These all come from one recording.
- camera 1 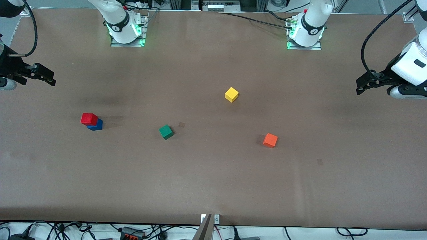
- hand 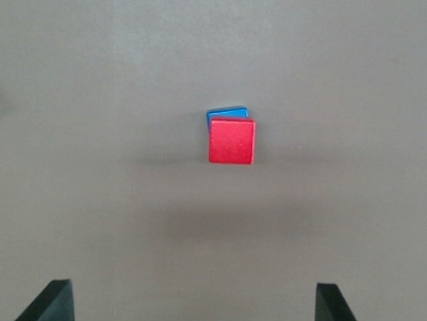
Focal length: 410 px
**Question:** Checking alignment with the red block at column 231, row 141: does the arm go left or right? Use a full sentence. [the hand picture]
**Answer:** Aligning the TCP with the red block at column 231, row 141 requires a shift to the right.

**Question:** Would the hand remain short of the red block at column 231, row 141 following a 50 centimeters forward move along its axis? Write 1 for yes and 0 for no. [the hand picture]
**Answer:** 0

